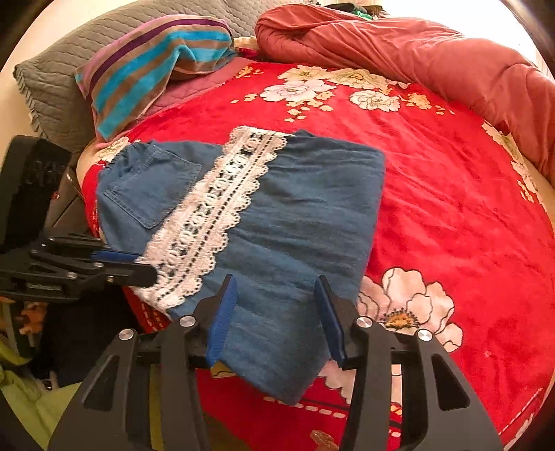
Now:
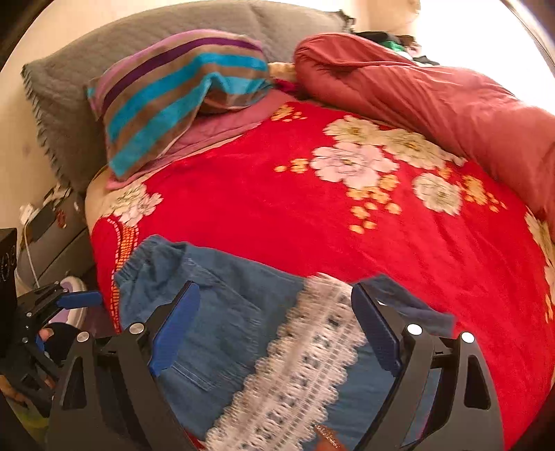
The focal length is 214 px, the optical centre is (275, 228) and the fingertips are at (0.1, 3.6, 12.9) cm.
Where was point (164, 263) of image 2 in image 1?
[136, 154]
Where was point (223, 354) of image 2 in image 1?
[169, 199]
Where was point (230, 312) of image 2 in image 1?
[180, 173]
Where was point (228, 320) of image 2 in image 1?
[177, 177]
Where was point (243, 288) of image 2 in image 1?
[190, 155]
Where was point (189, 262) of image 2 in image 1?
[154, 147]
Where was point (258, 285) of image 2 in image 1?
[201, 151]
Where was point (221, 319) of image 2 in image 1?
[172, 178]
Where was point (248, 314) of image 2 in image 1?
[192, 170]
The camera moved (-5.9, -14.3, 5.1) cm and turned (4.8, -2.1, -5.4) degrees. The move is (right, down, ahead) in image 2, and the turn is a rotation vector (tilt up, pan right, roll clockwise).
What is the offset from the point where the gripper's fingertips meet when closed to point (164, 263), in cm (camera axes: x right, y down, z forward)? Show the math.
Same point in image 1: (136, 154)
Lens distortion: too large to triangulate
Depth by eye: about 21.0 cm
Right of the camera: about -12.2 cm
Down from the camera: about 3.8 cm
From the fingertips = (right, down, depth) - fingertips = (-12.2, 3.8, 21.0) - (0.1, 3.6, 12.9) = (-12.3, 0.2, 8.1) cm
Would closing now pinch that exact spot? no
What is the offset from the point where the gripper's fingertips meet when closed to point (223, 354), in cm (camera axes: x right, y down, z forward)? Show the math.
Same point in image 1: (169, 199)
Lens distortion: too large to triangulate
Depth by eye: about 17.0 cm
Right of the camera: about -4.9 cm
Down from the camera: about 11.7 cm
From the fingertips = (right, down, depth) - fingertips = (-4.9, 11.7, 17.0) - (0.1, 3.6, 12.9) = (-5.0, 8.1, 4.1) cm
Would closing now pinch that exact spot? no
